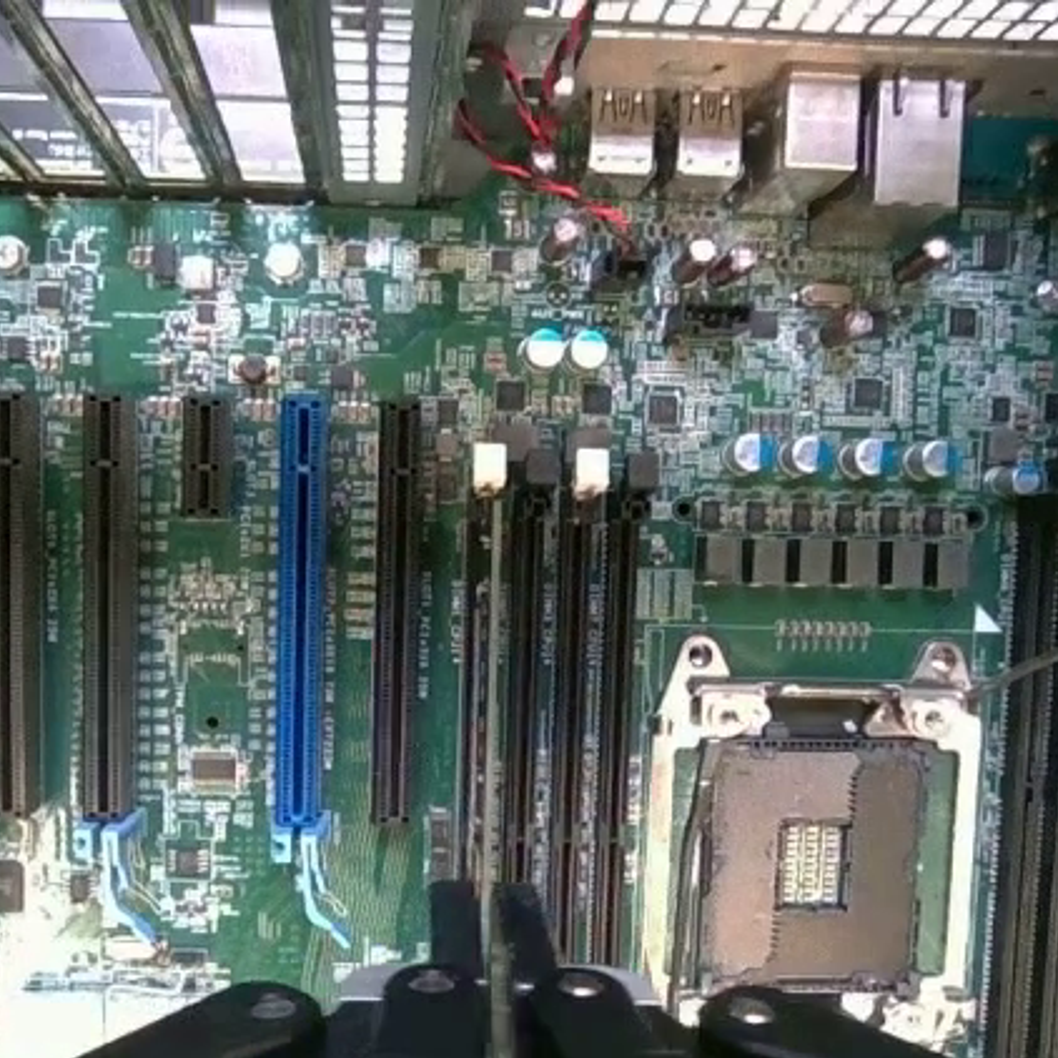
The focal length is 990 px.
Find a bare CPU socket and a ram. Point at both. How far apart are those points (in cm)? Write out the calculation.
Bare CPU socket: at (813, 853), depth ≈ 22.2 cm
Ram: at (492, 753), depth ≈ 21.4 cm
Offset in the image plane ≈ 7.7 cm
Depth offset = 22.2 - 21.4 = 0.8 cm
Total distance = √(offset in the image plane² + depth offset²) = √(7.7² + 0.8²) = 7.7 cm
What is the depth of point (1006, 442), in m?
0.217
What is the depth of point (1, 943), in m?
0.218
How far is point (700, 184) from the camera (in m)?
0.202
